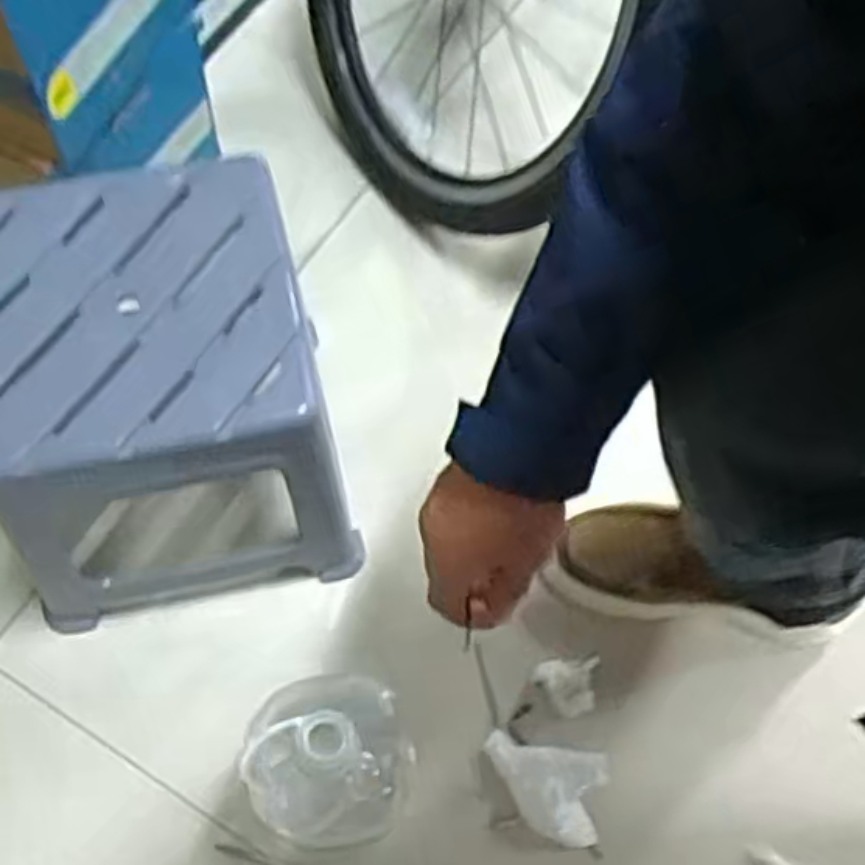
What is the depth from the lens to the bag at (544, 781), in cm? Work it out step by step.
Opposite edges: (482, 748), (607, 778)
Actual span across the line of sight ≈ 10.9 cm
Apparent span = √((607 − 482)² + (778 − 748)²) = 129 px
Focal length ≈ 940 px
Depth = focal length × actual span ÷ apparent span = 940 × 10.9 ÷ 129 = 79.4 cm
